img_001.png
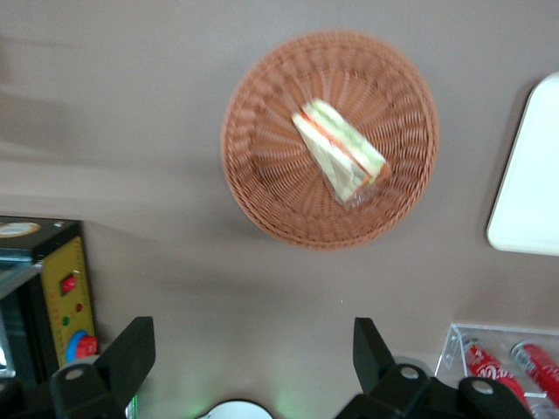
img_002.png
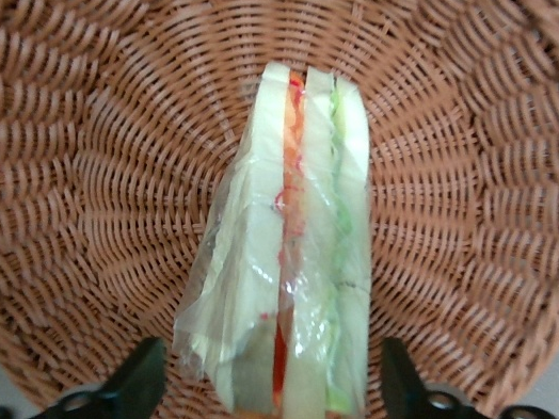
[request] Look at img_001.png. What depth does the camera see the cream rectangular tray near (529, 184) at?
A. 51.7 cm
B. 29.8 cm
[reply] A
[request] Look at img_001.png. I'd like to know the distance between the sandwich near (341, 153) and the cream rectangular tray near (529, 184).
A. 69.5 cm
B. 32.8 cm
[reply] B
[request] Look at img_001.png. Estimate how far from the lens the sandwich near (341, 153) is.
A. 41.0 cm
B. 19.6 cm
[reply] A
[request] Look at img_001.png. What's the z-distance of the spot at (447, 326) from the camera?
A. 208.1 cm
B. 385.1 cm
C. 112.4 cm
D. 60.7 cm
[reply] D
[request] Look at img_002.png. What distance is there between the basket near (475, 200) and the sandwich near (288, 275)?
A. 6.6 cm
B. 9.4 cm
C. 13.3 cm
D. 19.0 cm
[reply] C
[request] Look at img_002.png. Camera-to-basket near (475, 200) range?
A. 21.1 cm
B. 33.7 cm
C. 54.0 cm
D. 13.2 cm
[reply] A
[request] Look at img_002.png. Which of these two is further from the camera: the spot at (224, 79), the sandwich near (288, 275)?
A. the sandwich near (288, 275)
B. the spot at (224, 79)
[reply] B
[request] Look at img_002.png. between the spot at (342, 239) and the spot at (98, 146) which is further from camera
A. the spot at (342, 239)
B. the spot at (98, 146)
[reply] B
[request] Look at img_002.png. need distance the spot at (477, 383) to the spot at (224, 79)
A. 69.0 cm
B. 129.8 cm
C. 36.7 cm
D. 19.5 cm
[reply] D
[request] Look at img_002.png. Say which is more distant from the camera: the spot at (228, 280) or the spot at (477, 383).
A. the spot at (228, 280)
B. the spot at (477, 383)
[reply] B
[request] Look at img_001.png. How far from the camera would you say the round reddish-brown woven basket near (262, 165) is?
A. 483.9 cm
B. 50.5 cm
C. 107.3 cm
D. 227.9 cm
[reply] B
